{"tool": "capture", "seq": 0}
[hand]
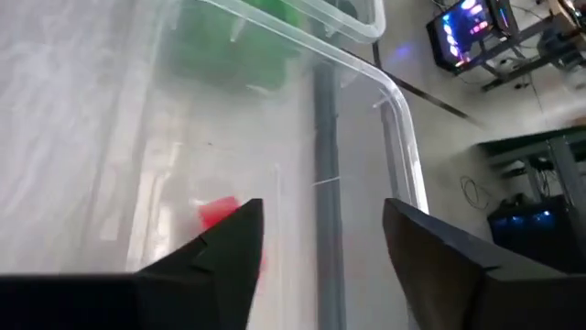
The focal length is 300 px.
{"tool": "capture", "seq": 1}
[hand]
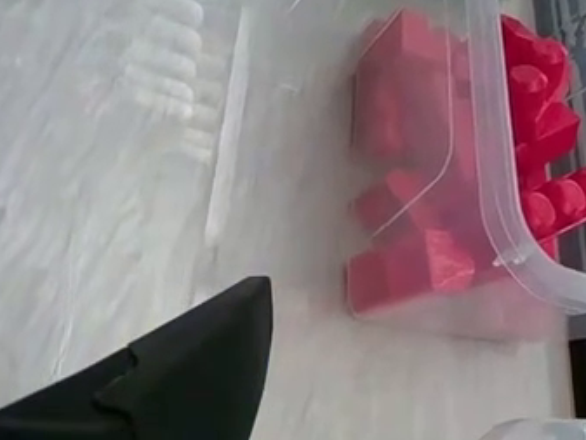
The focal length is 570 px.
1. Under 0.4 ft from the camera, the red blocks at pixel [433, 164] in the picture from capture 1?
No
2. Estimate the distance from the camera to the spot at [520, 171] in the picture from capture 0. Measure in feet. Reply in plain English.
I'd estimate 8.5 ft.
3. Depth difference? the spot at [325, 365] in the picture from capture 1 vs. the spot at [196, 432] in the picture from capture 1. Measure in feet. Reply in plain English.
Just about 0.7 ft.
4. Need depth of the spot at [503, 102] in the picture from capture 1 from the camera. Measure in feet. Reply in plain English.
Its depth is about 0.7 ft.
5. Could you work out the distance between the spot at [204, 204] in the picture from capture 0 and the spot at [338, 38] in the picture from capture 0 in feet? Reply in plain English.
0.6 ft or so.
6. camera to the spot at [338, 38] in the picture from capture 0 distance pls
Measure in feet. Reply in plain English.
Approximately 0.8 ft.
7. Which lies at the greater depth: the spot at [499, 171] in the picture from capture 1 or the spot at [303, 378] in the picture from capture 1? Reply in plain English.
My answer is the spot at [303, 378] in the picture from capture 1.
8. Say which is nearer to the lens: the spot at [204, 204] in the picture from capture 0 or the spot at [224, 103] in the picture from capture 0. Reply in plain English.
The spot at [204, 204] in the picture from capture 0 is the nearer one.
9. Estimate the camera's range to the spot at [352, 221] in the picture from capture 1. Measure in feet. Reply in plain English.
I'd say 1.1 ft.
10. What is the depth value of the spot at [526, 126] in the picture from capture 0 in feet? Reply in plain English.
Maybe 10.6 ft.
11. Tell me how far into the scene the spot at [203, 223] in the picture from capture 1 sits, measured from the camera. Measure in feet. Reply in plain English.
Looks like 1.0 ft.
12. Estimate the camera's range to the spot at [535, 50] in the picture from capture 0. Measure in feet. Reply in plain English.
Close to 9.2 ft.
